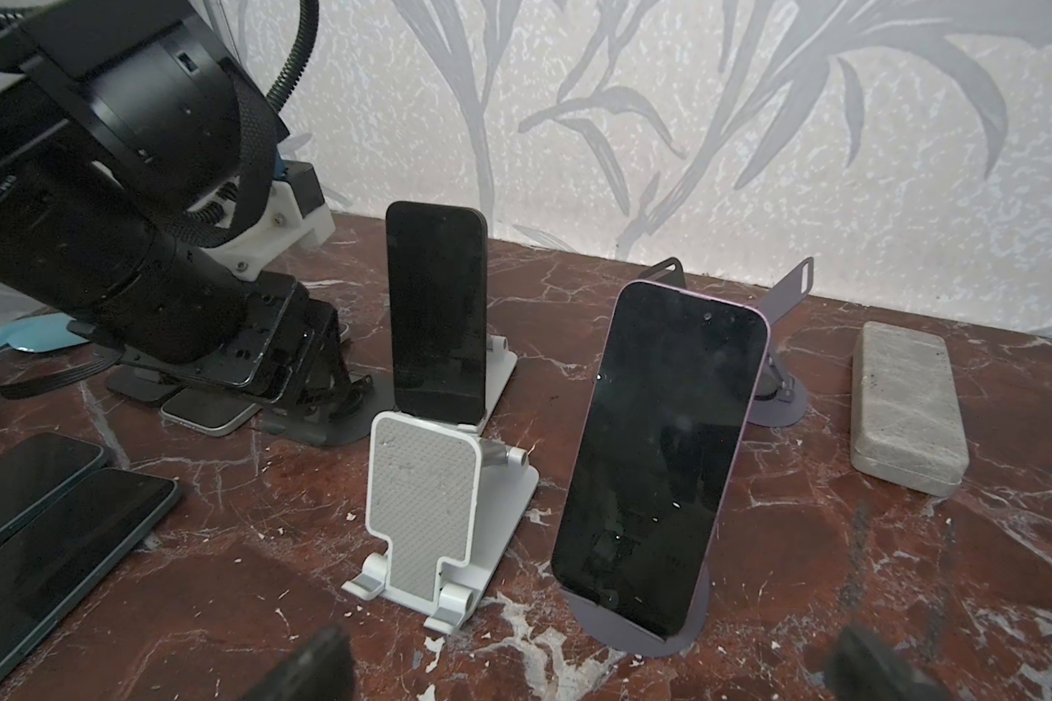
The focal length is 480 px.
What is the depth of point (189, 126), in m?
0.193
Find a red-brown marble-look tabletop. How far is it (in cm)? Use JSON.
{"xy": [1032, 571], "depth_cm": 29.6}
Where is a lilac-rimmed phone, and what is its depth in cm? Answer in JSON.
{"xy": [660, 460], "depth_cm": 22.0}
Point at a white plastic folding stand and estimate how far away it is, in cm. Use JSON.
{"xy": [509, 493], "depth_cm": 32.3}
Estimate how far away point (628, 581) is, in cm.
22.6
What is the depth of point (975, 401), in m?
0.417
